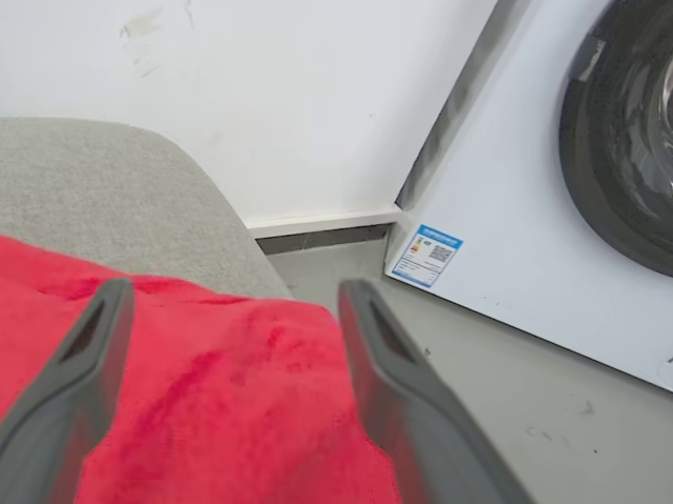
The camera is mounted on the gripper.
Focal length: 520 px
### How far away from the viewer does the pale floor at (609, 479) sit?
830 mm

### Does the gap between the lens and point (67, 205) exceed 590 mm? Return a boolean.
false

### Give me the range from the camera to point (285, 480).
174 mm

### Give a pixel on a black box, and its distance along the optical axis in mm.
This photo doesn't show any black box.

